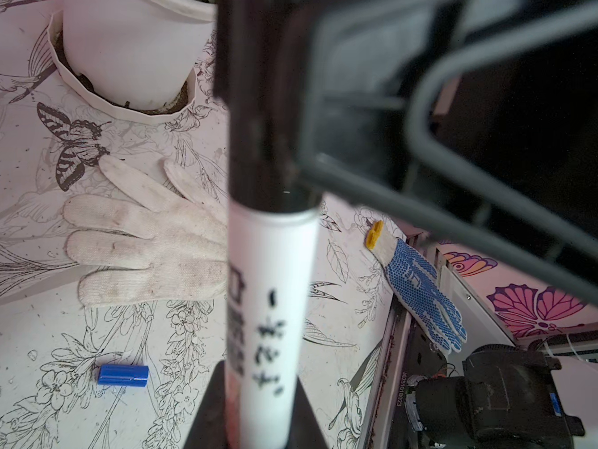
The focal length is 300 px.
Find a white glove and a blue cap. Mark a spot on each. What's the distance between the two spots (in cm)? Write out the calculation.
White glove: at (170, 263), depth: about 28.5 cm
Blue cap: at (116, 375), depth: about 22.0 cm
Gap across the image: about 6.9 cm
Depth gap = 28.5 - 22.0 = 6.5 cm
Straight-line distance = sqrt(gap across the image^2 + depth gap^2) = sqrt(6.9^2 + 6.5^2) = 9.5 cm
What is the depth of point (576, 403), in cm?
24.9
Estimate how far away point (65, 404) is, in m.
0.206
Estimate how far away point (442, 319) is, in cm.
46.1
